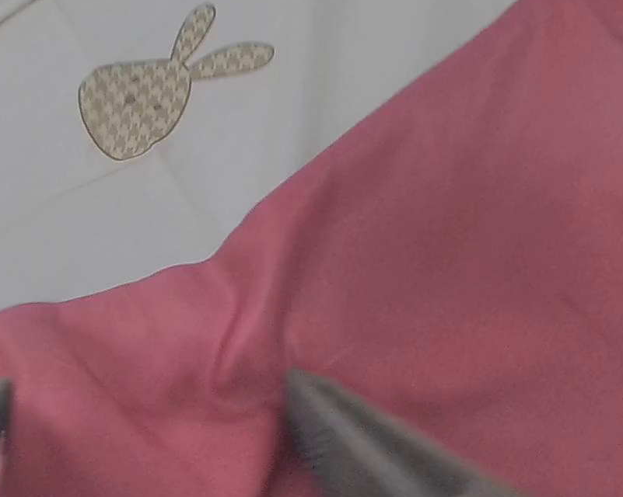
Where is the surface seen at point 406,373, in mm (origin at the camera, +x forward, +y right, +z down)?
(97, 22, 28)

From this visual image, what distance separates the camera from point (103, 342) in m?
0.101

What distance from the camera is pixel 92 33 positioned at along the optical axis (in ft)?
0.536

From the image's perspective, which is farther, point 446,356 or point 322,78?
point 322,78

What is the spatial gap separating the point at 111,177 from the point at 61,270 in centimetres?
3.7

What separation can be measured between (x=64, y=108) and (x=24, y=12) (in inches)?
5.15

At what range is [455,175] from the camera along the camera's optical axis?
109mm

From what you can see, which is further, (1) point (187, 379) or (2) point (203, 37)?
(2) point (203, 37)

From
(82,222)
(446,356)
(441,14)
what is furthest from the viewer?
(441,14)

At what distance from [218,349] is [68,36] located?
0.603 feet

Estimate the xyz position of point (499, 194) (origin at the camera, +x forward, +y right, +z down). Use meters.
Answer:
(0.106, 0.048, -0.012)

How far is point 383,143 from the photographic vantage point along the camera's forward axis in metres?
0.116

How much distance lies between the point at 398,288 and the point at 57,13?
233 millimetres

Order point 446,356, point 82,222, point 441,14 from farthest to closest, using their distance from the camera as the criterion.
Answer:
point 441,14 → point 82,222 → point 446,356

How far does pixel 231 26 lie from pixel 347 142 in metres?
0.078

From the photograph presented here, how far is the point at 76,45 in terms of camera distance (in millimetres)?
162

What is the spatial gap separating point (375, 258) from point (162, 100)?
9.5 cm

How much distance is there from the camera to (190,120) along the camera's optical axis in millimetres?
131

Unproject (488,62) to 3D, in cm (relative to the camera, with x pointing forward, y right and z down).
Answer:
(12.4, 6.0, -5.5)

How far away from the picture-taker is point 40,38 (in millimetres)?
170

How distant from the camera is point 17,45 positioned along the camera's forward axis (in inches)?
6.78

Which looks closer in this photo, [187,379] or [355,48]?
[187,379]

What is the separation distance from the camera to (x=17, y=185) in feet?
0.421
